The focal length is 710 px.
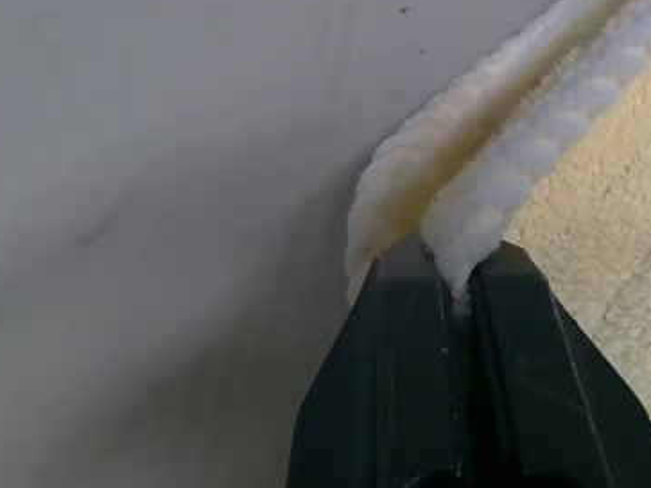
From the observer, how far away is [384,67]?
156mm

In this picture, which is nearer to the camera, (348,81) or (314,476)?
(314,476)

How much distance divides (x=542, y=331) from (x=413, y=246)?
0.064 feet

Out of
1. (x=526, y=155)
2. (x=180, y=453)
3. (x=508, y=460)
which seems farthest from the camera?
(x=180, y=453)

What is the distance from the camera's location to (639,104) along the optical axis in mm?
105

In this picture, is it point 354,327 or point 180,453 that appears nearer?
point 354,327

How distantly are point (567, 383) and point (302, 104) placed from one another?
0.10 metres

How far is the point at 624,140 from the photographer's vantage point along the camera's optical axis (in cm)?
10.4

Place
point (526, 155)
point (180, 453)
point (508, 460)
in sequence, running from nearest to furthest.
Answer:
1. point (508, 460)
2. point (526, 155)
3. point (180, 453)

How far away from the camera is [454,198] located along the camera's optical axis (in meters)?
0.09

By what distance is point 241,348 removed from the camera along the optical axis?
13.2 cm

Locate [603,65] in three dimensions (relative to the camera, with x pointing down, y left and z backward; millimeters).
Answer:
(-28, -44, -107)

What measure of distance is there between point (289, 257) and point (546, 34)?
0.06 metres

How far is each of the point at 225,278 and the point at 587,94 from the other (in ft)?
0.25

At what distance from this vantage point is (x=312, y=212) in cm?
14.0

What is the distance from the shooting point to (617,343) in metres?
0.09

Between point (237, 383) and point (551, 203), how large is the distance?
0.06 metres

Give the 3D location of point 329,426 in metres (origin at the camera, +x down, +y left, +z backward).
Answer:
(0.016, 0.000, -0.065)

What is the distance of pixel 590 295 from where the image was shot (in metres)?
0.10

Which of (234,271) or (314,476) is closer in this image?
(314,476)

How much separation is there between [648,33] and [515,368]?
71 millimetres

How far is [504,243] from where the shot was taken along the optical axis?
81mm

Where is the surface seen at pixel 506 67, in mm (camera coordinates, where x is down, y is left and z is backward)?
(-31, -32, -122)
